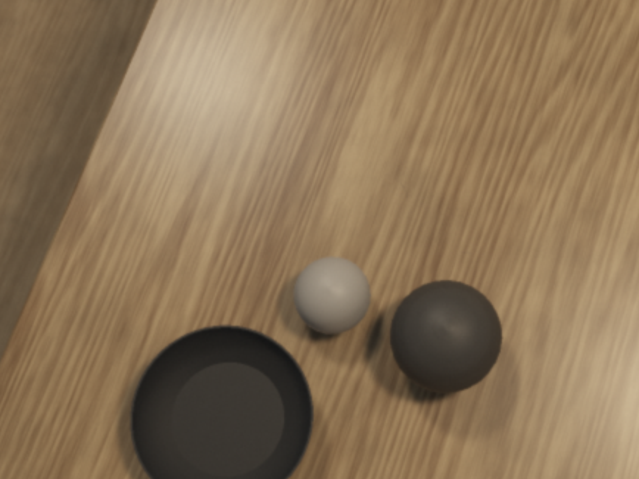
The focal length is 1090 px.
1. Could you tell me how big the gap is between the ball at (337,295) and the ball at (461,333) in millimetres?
15
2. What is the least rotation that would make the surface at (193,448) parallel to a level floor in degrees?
0
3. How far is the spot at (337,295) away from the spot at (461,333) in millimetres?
66
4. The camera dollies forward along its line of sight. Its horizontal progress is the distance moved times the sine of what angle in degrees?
14
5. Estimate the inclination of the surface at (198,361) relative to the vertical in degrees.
56
